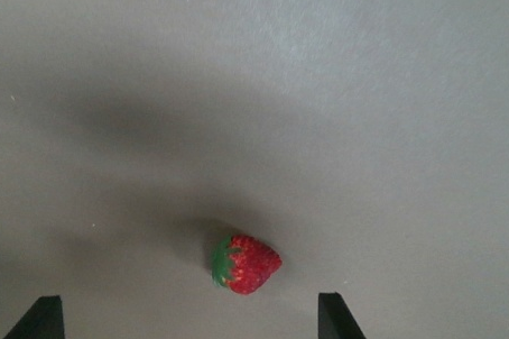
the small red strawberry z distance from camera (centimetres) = 23
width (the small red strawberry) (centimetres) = 3
